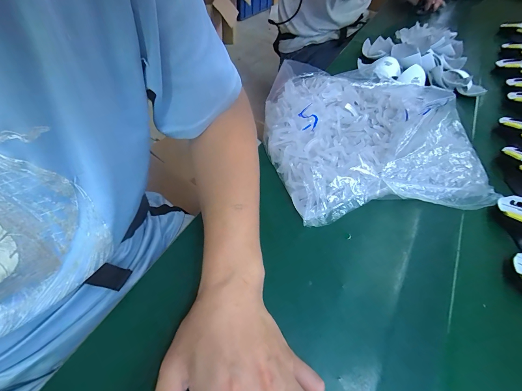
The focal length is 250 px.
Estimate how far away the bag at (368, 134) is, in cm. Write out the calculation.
Endpoints: (264, 146), (473, 147)
True size: about 32.8 cm
Size in the image = sqrt((473 - 264)^2 + (147 - 146)^2) = 209 px
Distance = focal length * true size / size in the image = 250 * 32.8 / 209 = 39.2 cm
